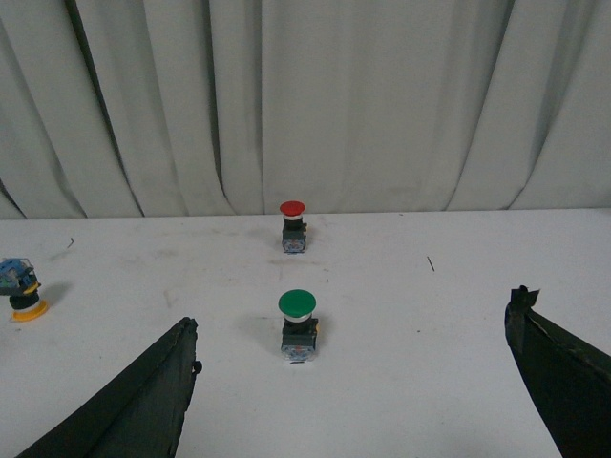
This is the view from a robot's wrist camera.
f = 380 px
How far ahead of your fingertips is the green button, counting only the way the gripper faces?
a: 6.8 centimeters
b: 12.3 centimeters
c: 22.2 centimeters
c
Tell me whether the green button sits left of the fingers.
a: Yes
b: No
a
